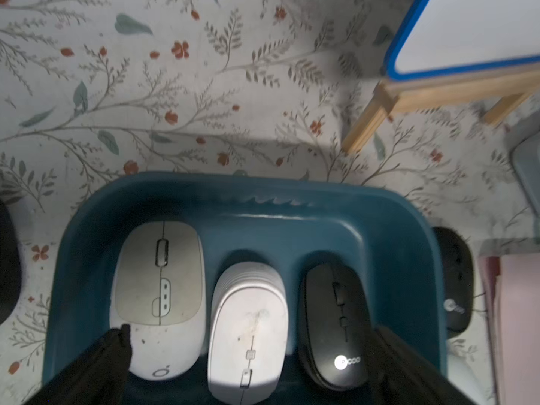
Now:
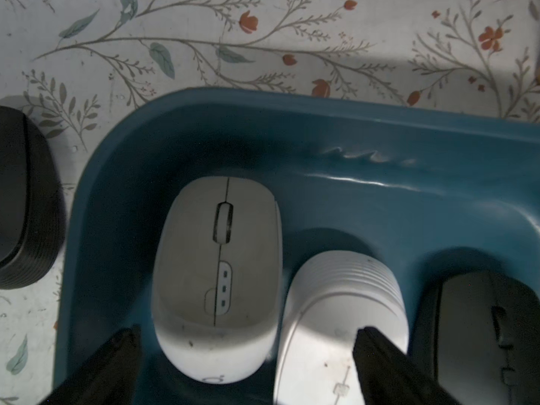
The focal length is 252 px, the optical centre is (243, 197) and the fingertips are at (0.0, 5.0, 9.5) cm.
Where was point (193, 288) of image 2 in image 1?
[143, 300]
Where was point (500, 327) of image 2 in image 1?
[337, 293]
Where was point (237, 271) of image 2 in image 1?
[174, 283]
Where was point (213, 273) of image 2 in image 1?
[157, 287]
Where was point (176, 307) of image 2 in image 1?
[130, 316]
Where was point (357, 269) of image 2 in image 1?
[254, 271]
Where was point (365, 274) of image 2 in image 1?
[259, 273]
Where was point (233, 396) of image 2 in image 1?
[177, 387]
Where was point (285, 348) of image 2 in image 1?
[213, 333]
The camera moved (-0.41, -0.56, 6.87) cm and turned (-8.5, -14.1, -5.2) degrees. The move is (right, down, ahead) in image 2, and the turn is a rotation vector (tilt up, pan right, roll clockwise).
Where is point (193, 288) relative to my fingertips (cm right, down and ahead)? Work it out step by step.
Match in image 1: (143, 300)
Lens distortion: small, but non-square pixels can throw off triangulation
Depth by eye ≈ 11.3 cm
Right of the camera ≈ -2.2 cm
Down from the camera ≈ 3.8 cm
Offset = (right, down, depth) − fingertips = (-2.2, 3.8, 11.3) − (0.0, 5.0, 9.5) = (-2.2, -1.2, 1.8) cm
Is that point where the fingertips would close? no
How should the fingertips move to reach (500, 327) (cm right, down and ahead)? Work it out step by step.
Match in image 1: (337, 293)
Lens distortion: small
Without the rotation = (337, 293) rotated by (8.5, 14.1, 5.2) degrees = (401, 273)
Disparity in x = 401 − 500 = -99 px
Pixels from centre = 401 − 243 = 158 px
Depth = (focal length × move right − pixels from centre × move ahead) ÷ disparity = (252 × (-0.41) − 158 × 6.87) ÷ (-99) = (-103.32 − 1085.46) ÷ (-99) = -1188.78 ÷ (-99) = 12.0 cm
Right of the camera ≈ 12.3 cm
Down from the camera ≈ 5.8 cm
Offset = (right, down, depth) − fingertips = (12.3, 5.8, 12.0) − (0.0, 5.0, 9.5) = (12.3, 0.8, 2.5) cm
Is that point where the fingertips would close? no
